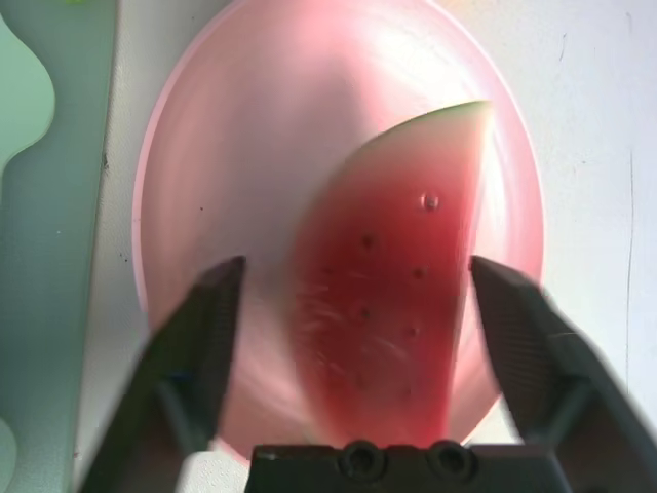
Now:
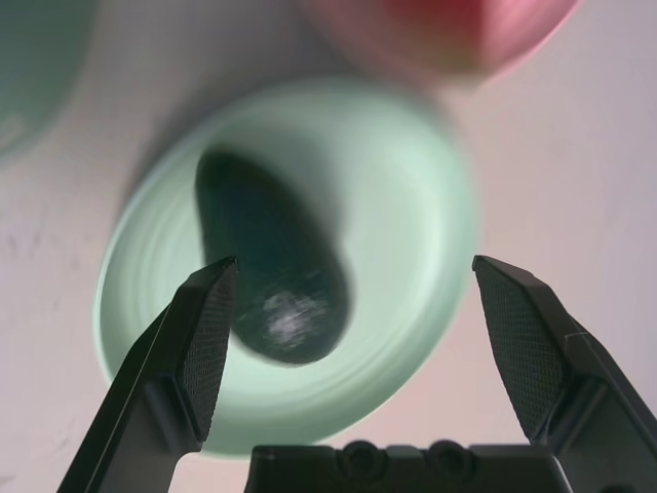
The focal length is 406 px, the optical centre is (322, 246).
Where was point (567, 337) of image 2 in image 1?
on the gripper
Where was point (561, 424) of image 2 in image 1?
on the gripper
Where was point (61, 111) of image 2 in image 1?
out of view
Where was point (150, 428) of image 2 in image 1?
on the gripper
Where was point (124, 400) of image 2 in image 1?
on the gripper
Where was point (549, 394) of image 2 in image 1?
on the gripper
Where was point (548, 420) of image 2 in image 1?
on the gripper
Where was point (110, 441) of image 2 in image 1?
on the gripper
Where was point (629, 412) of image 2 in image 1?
on the gripper
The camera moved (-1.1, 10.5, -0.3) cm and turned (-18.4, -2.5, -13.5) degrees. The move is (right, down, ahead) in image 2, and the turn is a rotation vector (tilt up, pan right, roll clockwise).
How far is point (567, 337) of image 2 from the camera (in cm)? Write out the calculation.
Same point in image 1: it moves with the camera, so can't triangulate
Depth ~ 8.4 cm
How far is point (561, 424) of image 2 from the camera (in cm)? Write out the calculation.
Same point in image 1: it moves with the camera, so can't triangulate
Depth ~ 8.2 cm
